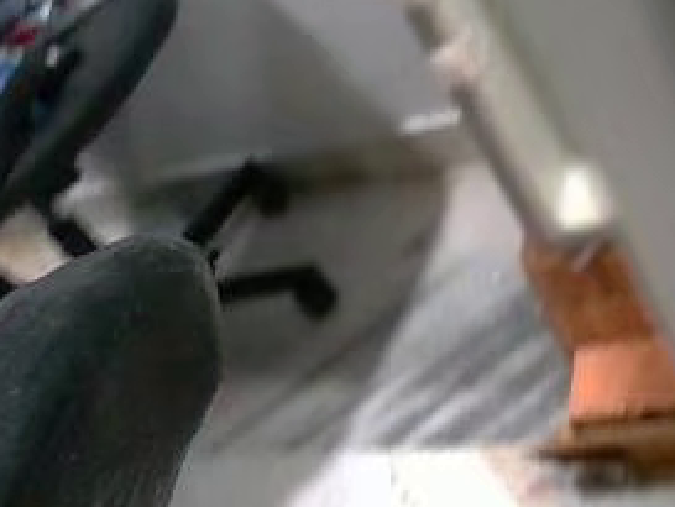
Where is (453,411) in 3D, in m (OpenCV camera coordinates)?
(0.136, 0.183, 1.168)

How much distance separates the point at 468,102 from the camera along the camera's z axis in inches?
32.64

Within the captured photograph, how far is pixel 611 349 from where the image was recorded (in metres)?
1.019

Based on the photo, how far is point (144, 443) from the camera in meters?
0.087

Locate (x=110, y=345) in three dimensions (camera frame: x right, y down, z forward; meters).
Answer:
(-0.017, 0.007, 0.078)

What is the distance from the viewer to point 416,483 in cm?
112.7

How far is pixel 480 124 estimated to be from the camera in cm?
84.2

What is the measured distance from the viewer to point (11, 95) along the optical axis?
1103 millimetres

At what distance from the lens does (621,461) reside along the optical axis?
0.984m

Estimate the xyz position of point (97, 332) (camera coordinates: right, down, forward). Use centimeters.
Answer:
(-1.7, 0.6, 7.8)

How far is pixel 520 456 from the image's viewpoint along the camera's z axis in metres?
1.074

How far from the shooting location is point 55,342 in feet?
0.246
